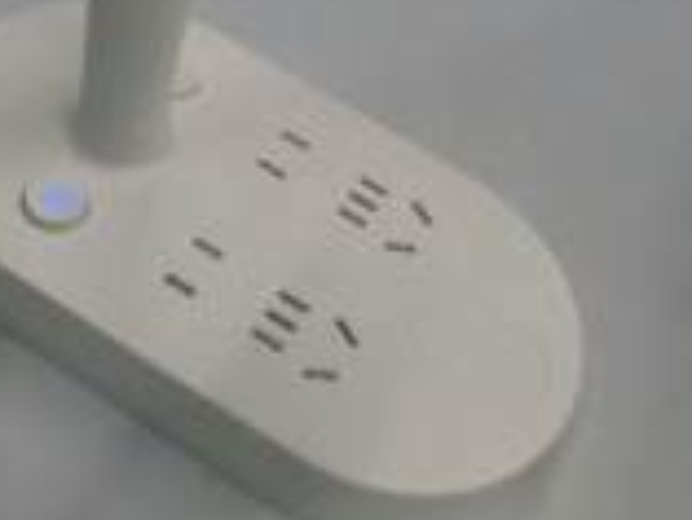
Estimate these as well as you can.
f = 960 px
[request] What depth would a depth sensor at the camera report for the blue-lit button @ <55, 204>? Answer in a sentence.
[reply] It's 220 mm away.
[request] Depth of the surface at <103, 337> from the viewer? Tell me briefly.
[reply] About 210 mm from the camera.
[request] Is distance camera to the surface at <103, 367> smaller than 500 mm?
[reply] yes
